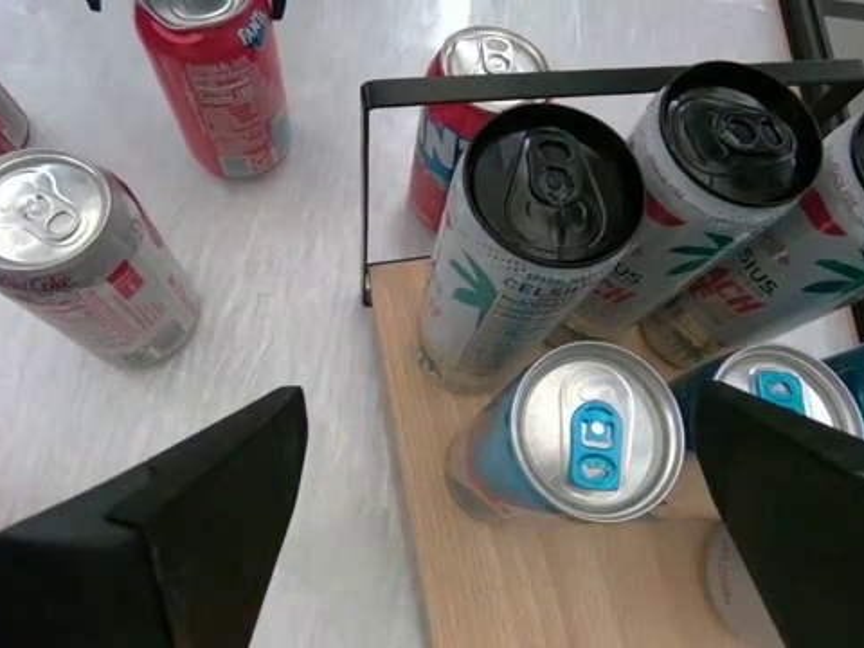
[request] Please estimate the fingertips' distance from the silver-topped can @ 71,254. Don't use digits.
[reply] Nineteen centimetres.
[request] Is the red can @ 206,36 located on the left relative to the gripper in this image? (Y/N)
[reply] Y.
[request] remaining end effector advance to the red can @ 206,36? Don't use digits.
[reply] Twenty centimetres.
